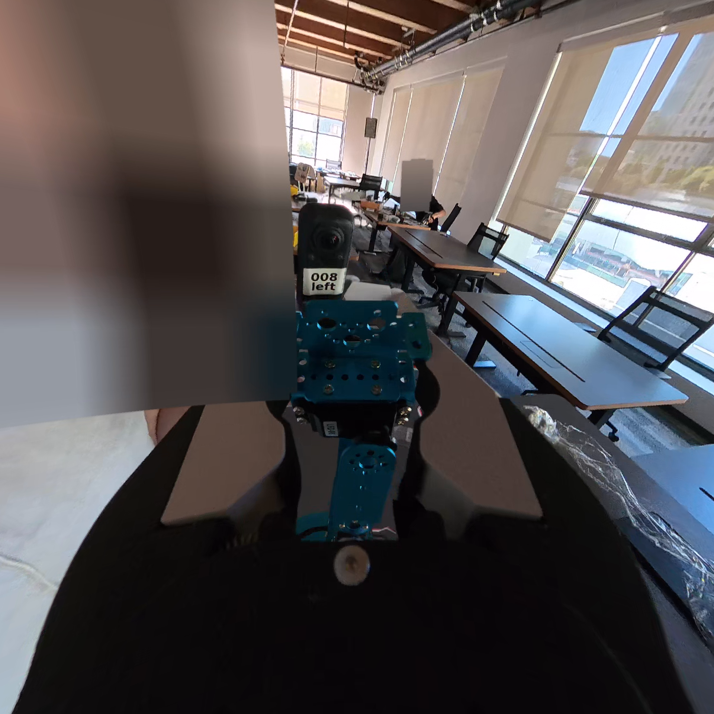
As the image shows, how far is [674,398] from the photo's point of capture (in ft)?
5.042

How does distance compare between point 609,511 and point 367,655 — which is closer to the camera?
point 367,655

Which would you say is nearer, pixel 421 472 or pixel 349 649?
pixel 349 649

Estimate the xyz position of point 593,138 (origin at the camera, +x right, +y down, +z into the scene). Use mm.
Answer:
(2646, -2442, 3348)

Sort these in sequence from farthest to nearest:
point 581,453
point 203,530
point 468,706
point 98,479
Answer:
1. point 581,453
2. point 98,479
3. point 203,530
4. point 468,706

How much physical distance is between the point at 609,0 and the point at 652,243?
8.171ft

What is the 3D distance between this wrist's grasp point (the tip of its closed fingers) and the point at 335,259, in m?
0.133

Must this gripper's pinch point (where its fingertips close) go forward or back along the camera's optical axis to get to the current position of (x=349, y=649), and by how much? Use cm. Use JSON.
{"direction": "back", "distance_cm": 11.2}

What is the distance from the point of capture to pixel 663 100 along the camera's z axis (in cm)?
282.3

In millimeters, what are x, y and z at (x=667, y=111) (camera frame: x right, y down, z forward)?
(2908, -2302, 2804)

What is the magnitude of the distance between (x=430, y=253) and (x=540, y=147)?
282.3 cm

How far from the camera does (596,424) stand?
1623mm

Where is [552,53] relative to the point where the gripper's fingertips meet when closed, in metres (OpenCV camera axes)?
(2.370, -3.655, 3.470)

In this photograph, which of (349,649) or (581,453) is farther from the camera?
(581,453)

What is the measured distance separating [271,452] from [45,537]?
21.2 centimetres

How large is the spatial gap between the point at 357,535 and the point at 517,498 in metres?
0.134

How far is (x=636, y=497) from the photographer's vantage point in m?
0.494

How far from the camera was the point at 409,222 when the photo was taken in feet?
12.927

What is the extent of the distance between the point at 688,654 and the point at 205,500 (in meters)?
0.571

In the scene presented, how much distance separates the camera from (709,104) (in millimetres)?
2550

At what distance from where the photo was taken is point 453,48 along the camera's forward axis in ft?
16.309

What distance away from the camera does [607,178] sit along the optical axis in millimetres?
3281

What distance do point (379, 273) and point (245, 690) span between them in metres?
4.335

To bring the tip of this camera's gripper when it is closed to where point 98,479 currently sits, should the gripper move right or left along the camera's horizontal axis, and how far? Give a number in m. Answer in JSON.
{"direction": "left", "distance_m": 0.187}

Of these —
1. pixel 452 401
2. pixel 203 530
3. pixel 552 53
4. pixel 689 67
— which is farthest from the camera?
pixel 552 53

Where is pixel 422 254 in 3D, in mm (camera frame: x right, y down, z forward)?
(575, -900, 2641)

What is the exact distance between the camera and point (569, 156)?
3607mm
